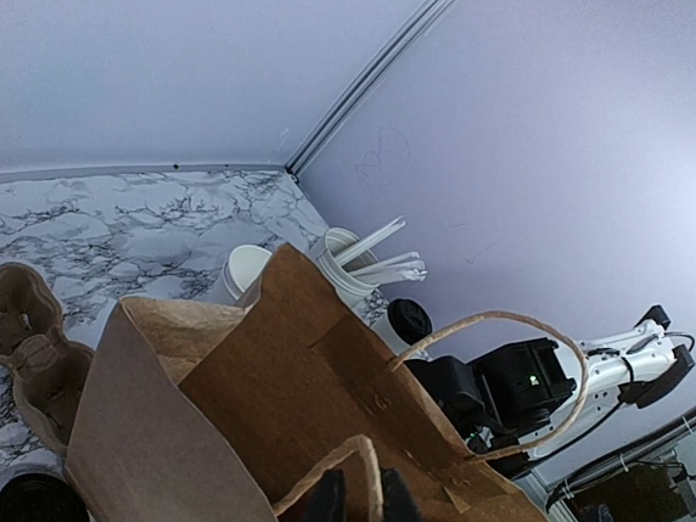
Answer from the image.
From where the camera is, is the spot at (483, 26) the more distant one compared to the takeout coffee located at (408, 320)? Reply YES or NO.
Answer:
YES
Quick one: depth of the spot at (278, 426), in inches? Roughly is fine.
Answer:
9
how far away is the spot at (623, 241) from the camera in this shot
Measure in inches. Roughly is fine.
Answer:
26
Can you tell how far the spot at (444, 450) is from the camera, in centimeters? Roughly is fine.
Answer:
22
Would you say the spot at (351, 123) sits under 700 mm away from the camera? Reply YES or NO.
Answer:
NO
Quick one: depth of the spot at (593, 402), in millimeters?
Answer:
454
